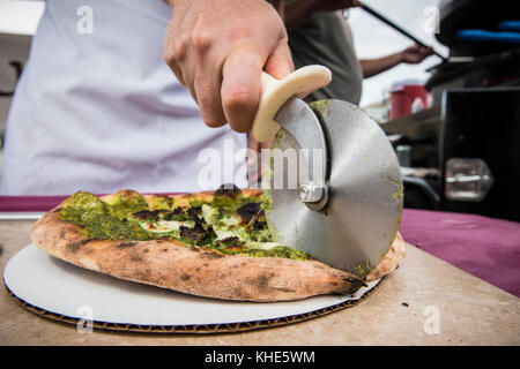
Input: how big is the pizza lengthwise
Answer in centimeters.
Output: About 26.0 cm.
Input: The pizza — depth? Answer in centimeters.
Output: About 41.4 cm.
